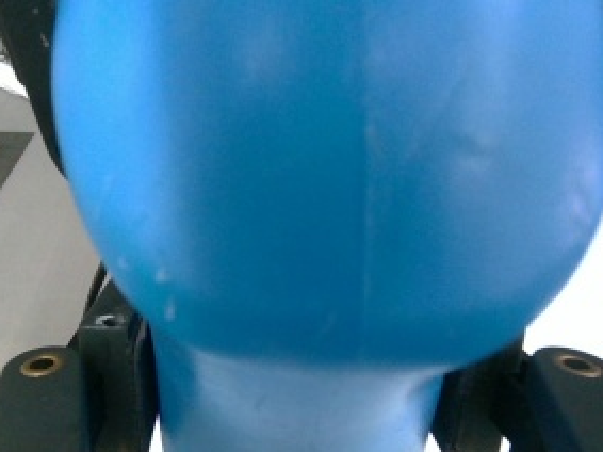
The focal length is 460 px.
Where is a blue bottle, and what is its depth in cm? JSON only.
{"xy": [337, 156], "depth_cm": 4.4}
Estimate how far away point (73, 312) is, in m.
1.133
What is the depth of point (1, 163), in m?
1.543
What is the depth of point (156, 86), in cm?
4.3
